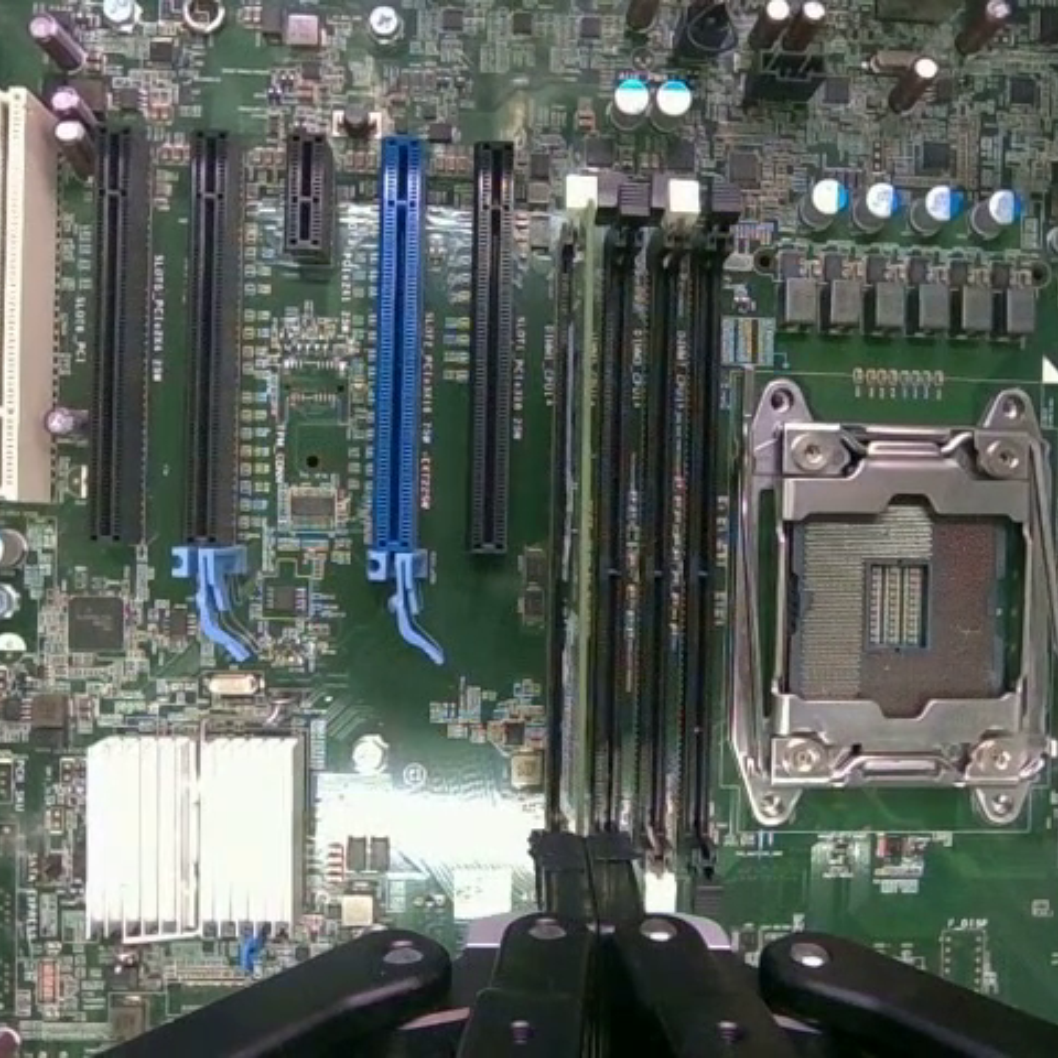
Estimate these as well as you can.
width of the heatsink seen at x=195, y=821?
45 mm
